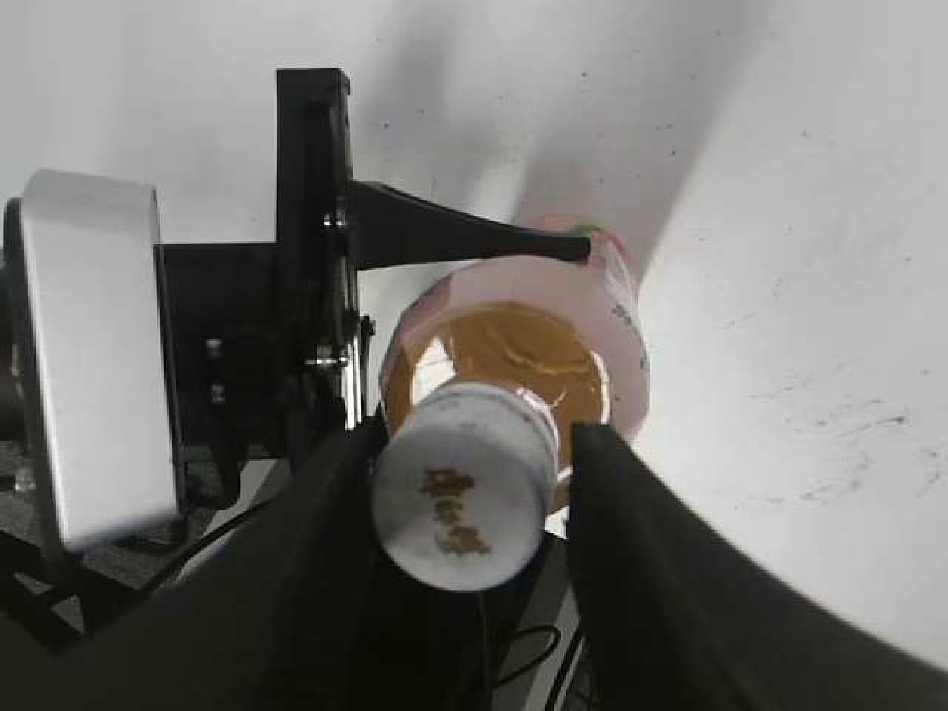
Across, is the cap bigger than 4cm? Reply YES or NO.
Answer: NO
